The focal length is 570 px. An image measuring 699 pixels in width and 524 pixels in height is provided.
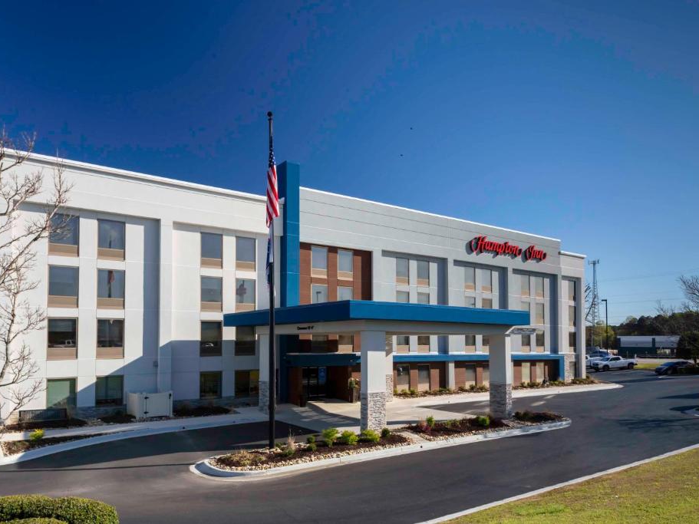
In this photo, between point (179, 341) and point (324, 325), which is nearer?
point (324, 325)

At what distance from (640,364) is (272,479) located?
240ft

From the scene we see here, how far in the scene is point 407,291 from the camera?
3928cm

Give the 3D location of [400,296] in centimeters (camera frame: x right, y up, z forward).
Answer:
(349, -238, 3888)

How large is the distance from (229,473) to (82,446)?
26.0ft

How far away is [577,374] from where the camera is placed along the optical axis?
50.9 metres

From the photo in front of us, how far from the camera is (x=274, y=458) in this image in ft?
60.4

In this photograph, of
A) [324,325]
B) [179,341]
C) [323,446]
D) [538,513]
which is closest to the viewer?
[538,513]

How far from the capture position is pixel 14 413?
2493 centimetres

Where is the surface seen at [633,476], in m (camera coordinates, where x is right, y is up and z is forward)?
(7.55, -5.69, 15.03)

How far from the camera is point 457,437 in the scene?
73.7 ft

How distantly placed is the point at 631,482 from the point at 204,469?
39.8ft

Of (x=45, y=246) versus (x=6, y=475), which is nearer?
(x=6, y=475)

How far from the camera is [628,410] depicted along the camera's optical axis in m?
30.9

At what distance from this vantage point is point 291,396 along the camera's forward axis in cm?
3209

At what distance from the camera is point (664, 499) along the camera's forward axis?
11.3 m

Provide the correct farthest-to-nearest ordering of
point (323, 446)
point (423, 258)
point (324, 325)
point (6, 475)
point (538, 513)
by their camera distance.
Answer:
1. point (423, 258)
2. point (324, 325)
3. point (323, 446)
4. point (6, 475)
5. point (538, 513)

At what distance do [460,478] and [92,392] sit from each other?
62.2 ft

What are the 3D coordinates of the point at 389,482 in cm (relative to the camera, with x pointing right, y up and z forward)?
(113, -624, 1602)

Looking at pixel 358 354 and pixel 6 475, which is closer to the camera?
pixel 6 475

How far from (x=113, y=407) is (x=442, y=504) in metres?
19.7

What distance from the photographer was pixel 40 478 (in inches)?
657

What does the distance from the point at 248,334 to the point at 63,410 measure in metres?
10.1
